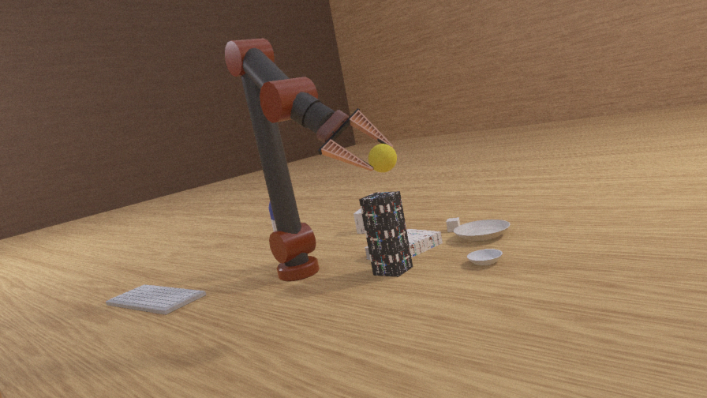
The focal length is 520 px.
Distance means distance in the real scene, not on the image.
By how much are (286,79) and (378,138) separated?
0.25 m

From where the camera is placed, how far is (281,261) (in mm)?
1421

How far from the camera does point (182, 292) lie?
1.44 metres

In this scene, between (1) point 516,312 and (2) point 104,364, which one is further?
(2) point 104,364

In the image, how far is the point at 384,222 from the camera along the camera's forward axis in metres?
1.26

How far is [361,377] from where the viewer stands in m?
0.84

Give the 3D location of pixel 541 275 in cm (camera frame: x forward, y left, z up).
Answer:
(112.4, -40.9, -16.6)

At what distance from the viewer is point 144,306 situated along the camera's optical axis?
4.566ft

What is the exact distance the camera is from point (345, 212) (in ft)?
7.25

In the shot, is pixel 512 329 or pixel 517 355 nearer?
pixel 517 355

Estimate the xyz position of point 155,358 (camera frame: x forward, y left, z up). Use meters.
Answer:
(1.070, 0.411, -0.331)

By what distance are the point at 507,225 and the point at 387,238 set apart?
40.1cm

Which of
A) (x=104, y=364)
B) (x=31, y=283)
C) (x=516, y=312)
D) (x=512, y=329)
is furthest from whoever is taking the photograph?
(x=31, y=283)

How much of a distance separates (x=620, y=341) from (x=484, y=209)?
3.309 feet

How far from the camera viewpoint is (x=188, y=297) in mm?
1392

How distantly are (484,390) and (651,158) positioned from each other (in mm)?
1775

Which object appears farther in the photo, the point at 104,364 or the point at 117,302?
the point at 117,302

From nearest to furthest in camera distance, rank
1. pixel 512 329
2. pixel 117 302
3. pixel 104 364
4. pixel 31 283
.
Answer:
pixel 512 329, pixel 104 364, pixel 117 302, pixel 31 283

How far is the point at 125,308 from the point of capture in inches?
56.99

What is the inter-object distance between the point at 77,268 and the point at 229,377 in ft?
4.85

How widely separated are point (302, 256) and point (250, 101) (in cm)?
43.9

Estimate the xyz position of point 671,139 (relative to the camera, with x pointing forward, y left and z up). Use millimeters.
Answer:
(2464, -1513, 284)

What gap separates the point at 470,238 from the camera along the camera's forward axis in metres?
1.42
